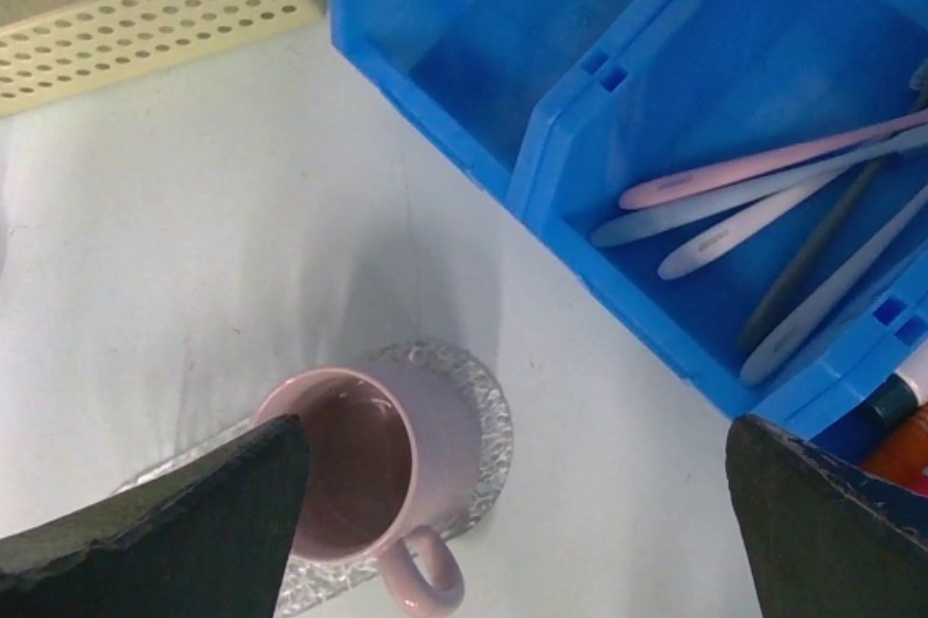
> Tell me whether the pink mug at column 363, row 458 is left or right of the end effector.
Left
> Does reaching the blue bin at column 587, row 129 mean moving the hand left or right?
Right
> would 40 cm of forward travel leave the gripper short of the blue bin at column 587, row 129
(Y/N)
N
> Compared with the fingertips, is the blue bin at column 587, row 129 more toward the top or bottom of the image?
Top
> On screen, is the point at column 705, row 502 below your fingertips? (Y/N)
Y
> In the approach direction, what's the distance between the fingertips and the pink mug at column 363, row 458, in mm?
125 mm
